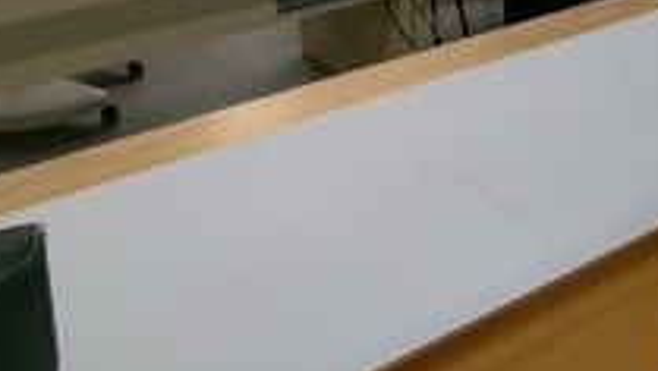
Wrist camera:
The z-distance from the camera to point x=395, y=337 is 27cm.
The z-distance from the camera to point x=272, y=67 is 215cm.
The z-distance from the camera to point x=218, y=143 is 47cm.
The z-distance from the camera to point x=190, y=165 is 41cm.
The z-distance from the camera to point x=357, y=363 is 26cm.
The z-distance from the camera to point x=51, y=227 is 35cm.
